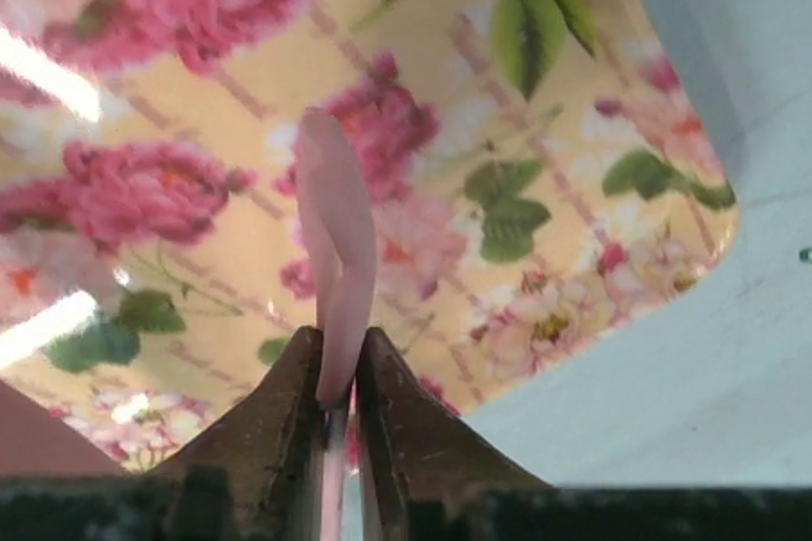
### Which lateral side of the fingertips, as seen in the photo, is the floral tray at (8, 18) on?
Left.

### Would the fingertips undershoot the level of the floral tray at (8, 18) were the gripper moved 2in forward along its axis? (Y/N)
N.

